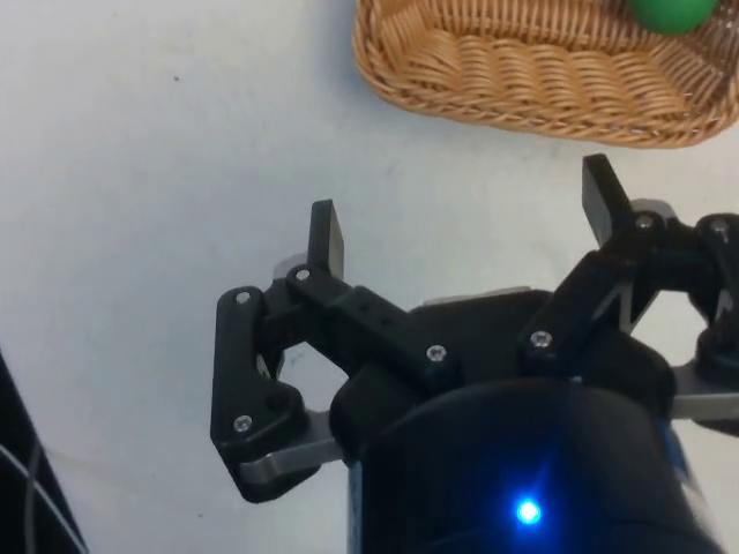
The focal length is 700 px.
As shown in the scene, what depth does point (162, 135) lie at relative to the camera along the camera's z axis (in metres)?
0.429

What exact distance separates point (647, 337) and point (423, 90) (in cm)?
26.4

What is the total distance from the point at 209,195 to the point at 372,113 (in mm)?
119

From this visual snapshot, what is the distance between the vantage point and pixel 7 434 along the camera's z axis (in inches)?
23.50

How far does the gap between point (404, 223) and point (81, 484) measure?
392 millimetres

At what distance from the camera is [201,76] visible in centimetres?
40.7

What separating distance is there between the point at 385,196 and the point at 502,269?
0.095 metres

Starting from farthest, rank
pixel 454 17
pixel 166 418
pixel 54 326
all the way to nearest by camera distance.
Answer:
pixel 166 418
pixel 54 326
pixel 454 17

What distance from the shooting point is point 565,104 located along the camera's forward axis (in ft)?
1.142

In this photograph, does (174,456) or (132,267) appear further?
(174,456)

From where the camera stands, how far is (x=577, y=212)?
0.441 metres

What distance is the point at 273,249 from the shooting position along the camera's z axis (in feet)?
1.548

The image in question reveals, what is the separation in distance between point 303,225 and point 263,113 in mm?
78

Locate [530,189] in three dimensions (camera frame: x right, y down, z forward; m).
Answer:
(0.098, -0.062, 0.434)

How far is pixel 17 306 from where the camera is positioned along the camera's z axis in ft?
1.686

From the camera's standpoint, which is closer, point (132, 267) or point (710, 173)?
point (710, 173)

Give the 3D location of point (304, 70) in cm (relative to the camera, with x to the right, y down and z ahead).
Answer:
(-3.8, -12.4, 40.1)

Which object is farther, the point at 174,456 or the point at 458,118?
the point at 174,456

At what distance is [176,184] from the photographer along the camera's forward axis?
448mm

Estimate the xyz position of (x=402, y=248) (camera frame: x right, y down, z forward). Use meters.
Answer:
(0.020, -0.027, 0.465)

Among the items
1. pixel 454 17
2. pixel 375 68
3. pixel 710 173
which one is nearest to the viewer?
pixel 375 68

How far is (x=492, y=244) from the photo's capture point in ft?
1.505

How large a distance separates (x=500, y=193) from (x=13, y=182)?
0.311 meters
